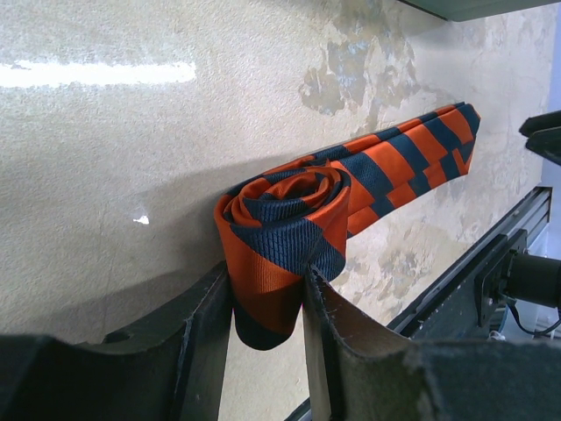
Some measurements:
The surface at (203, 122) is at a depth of 144mm.
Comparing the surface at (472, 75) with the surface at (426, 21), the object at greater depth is the surface at (472, 75).
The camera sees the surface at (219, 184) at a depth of 153mm.
